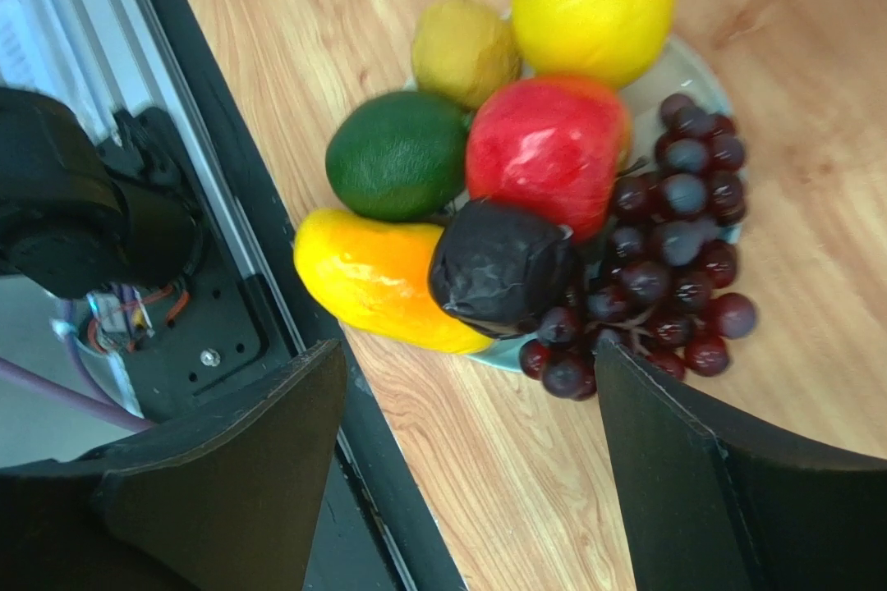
[request] Distance of the pale plate at (691, 76) relative to the green fruit at (399, 153) in metres?
[reply] 0.162
[request] What is the Euclidean distance between the dark wrinkled fruit at (502, 264) and the black base rail at (199, 333) in metres?
[reply] 0.237
[request] How wide is the red fruit at (547, 136), for grasping purposes in metres?
[reply] 0.067
[request] Give me the range from the camera to the green fruit at (399, 153). (Unit: metres)
[reply] 0.254
[request] Which is closer to where the photo was taken from, the black base rail at (199, 333) or the mango at (365, 277)?
[reply] mango
